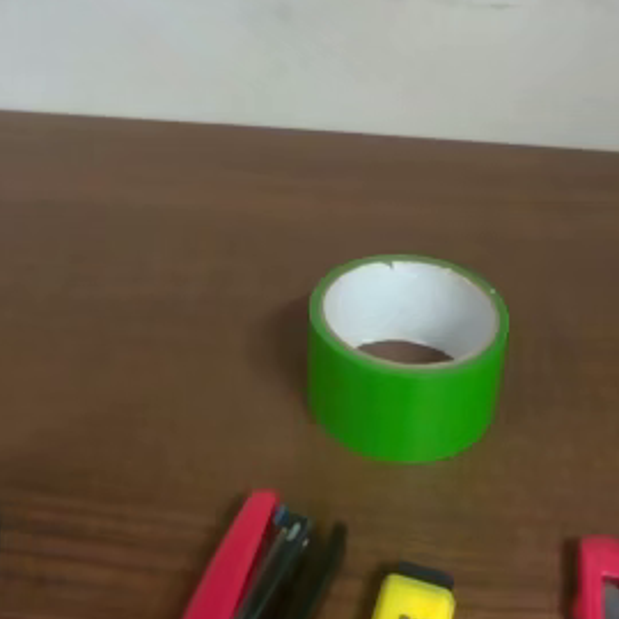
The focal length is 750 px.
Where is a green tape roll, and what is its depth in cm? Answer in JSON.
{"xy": [404, 411], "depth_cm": 30.3}
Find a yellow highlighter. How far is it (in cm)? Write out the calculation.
Pixel: (420, 590)
Endpoints: (379, 593), (452, 593)
Span in the image = 452 - 379 = 73 px
Physical span ~ 2.5 cm
Depth = focal length * physical span / span in the image = 750 * 2.5 / 73 = 25.7 cm
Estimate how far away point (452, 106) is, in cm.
62.2
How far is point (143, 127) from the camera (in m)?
0.62
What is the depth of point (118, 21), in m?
0.60
